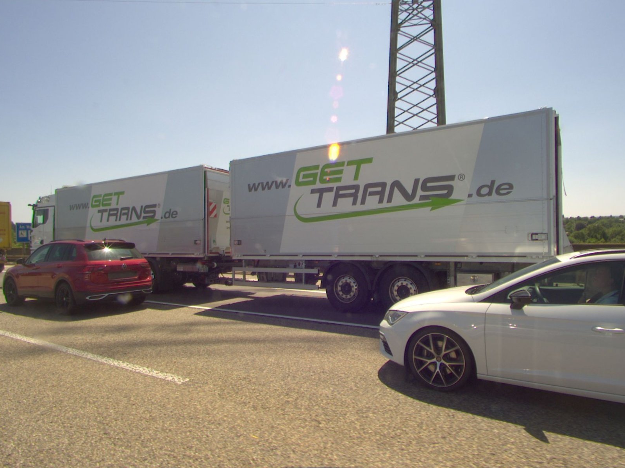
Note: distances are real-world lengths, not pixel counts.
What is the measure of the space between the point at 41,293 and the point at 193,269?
3580mm

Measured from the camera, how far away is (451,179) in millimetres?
7177

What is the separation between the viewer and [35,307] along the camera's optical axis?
9.38 metres

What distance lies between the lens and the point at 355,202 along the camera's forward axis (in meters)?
8.22

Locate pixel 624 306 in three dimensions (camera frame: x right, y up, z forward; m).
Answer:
(2.67, -0.60, 3.24)

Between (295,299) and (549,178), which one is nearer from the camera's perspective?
(549,178)

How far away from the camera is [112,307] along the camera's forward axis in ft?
30.1

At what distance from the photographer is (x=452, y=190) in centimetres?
718

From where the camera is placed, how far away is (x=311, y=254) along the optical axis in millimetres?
8763

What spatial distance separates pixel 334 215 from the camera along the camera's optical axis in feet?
27.9

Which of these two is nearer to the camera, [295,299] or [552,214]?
[552,214]

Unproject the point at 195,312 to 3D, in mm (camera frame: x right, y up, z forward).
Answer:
(-2648, -1709, 8718)

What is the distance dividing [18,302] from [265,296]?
624cm

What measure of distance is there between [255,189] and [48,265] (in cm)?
506

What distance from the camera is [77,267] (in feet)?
27.3

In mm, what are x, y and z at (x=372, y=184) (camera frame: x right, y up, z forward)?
(1243, 989, 8011)

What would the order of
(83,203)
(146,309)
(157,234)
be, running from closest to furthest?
(146,309) < (157,234) < (83,203)

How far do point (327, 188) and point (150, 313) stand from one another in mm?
4747

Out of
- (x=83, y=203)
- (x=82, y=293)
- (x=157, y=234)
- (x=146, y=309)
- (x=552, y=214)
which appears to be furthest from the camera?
(x=83, y=203)

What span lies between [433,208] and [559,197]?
2.04 meters

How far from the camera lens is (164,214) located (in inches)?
445

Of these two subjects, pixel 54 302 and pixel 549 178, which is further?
pixel 54 302

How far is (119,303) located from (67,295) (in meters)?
1.73
